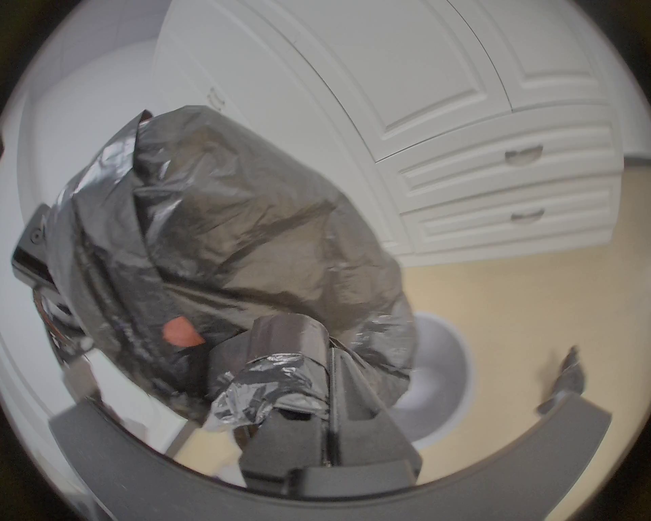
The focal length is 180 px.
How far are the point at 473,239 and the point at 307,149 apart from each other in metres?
0.64

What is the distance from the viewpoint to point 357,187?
565 mm

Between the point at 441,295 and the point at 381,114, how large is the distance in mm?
576

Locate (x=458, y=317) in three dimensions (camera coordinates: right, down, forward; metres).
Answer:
(0.393, 0.165, 0.429)

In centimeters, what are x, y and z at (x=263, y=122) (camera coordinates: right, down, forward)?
(-22.8, -51.2, 52.9)

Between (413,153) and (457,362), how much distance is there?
0.48 metres

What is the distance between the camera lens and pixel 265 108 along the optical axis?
479 mm

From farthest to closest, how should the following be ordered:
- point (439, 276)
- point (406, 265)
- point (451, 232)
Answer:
point (406, 265)
point (439, 276)
point (451, 232)

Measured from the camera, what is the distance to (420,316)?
275 mm

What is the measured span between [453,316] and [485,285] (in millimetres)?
155

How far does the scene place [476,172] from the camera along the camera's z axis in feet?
1.10

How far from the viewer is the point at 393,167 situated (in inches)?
17.74

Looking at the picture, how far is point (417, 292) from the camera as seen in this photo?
1.938 ft

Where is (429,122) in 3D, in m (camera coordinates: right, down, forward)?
(0.257, -0.341, 0.323)

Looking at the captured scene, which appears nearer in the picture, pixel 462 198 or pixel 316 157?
pixel 462 198

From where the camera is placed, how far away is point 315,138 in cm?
50.0

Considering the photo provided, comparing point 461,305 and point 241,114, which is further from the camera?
point 241,114

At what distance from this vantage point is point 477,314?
395mm

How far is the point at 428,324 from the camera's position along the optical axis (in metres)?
0.27

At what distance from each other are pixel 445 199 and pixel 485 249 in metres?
0.24

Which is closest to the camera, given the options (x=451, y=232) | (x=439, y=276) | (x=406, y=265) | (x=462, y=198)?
(x=462, y=198)

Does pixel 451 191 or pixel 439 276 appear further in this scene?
pixel 439 276

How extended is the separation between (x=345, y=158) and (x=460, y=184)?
1.143 ft
